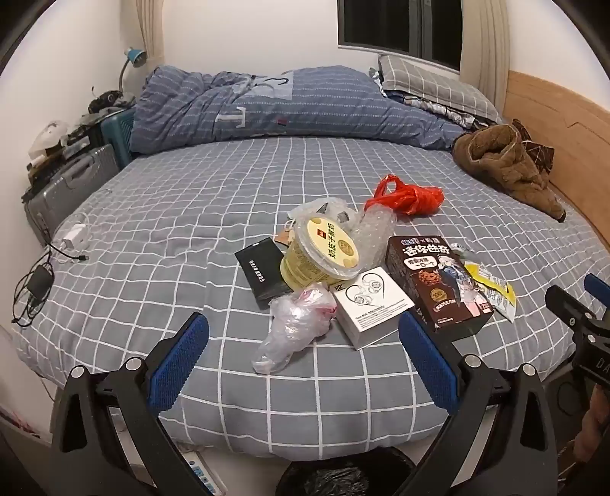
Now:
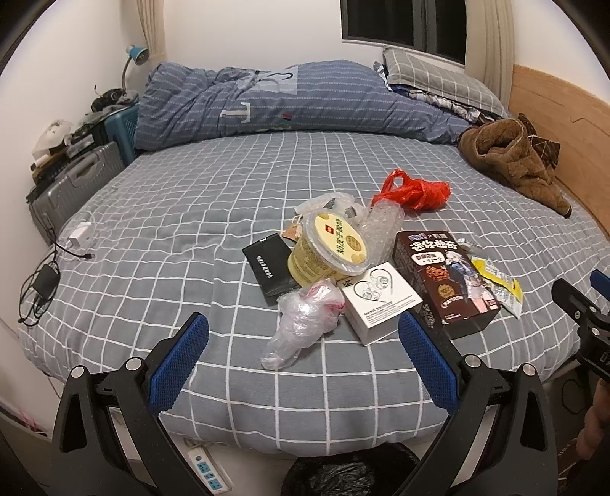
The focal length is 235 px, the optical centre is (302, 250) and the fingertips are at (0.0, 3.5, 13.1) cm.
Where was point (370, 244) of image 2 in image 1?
[363, 249]
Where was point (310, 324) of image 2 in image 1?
[301, 328]
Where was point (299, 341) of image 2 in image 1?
[291, 344]
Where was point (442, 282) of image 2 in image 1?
[435, 286]
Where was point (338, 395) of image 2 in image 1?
[330, 398]
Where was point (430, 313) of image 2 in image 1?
[422, 316]
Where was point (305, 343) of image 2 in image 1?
[297, 347]
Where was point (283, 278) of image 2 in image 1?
[275, 282]
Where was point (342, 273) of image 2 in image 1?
[334, 277]
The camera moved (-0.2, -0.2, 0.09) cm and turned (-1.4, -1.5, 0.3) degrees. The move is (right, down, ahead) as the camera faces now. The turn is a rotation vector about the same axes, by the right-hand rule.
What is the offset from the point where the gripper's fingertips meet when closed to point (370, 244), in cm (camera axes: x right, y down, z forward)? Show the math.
Match in image 1: (363, 249)
Lens distortion: small
With the camera's turn undone = (363, 249) rotated by (1.4, 1.5, -0.3) degrees = (370, 243)
Disparity in y = 243 - 244 = -1 px, too small to triangulate
Estimated depth: about 29.5 cm
Right of the camera: about 8.8 cm
Down from the camera: about -0.8 cm
Offset = (right, down, depth) - fingertips = (8.8, -0.8, 29.5) - (0.0, 3.5, 13.1) = (8.8, -4.3, 16.4) cm
Would closing now pinch that exact spot? no
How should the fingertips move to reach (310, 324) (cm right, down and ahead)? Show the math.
Match in image 1: (301, 328)
Lens distortion: small
With the camera's turn undone = (301, 328) rotated by (1.4, 1.5, -0.3) degrees = (308, 322)
Disparity in x = 308 - 310 = -2 px, too small to triangulate
Estimated depth: about 20.9 cm
Right of the camera: about 0.7 cm
Down from the camera: about 6.8 cm
Offset = (right, down, depth) - fingertips = (0.7, 6.8, 20.9) - (0.0, 3.5, 13.1) = (0.7, 3.3, 7.8) cm
Would closing now pinch that exact spot? no
